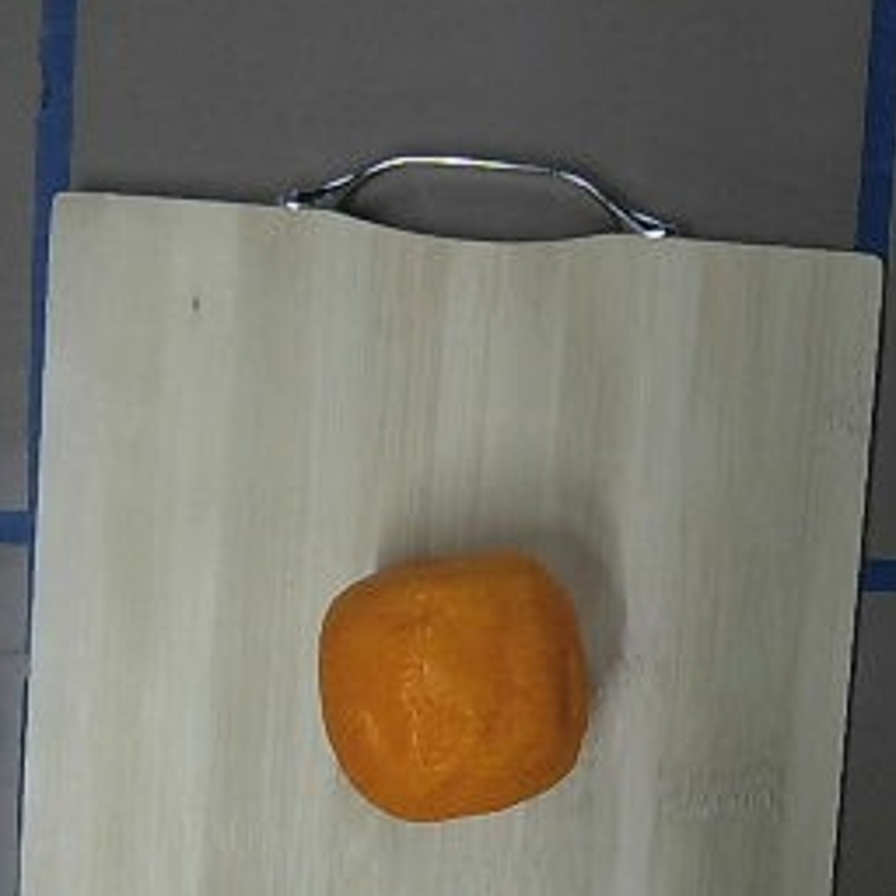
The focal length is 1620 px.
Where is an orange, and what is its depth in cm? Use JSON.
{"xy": [456, 684], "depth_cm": 41.3}
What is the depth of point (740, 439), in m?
0.480
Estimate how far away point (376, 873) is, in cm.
48.7
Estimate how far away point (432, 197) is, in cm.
47.9
